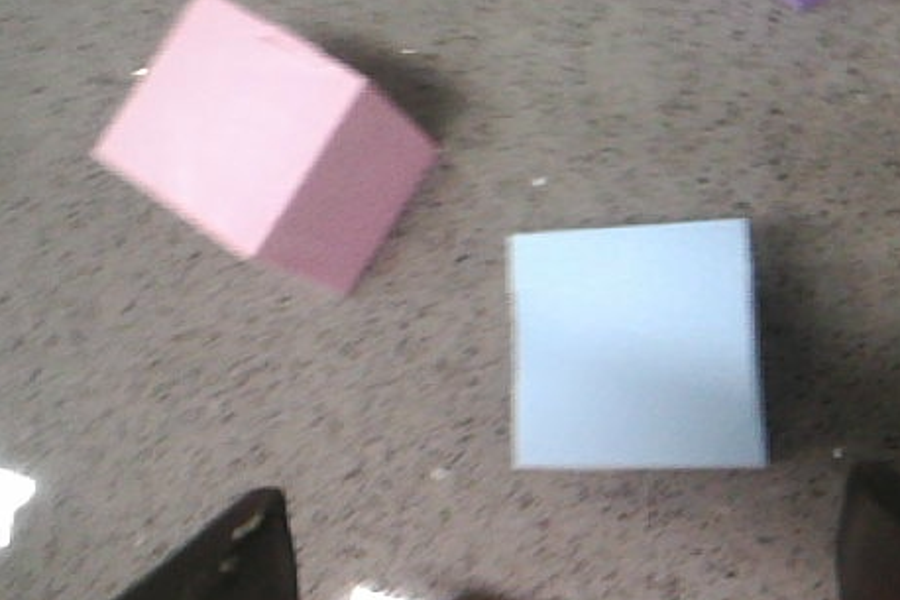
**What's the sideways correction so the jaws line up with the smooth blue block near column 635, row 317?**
Right: 1.5 centimetres.

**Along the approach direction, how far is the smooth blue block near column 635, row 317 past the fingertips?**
Approximately 11.7 centimetres.

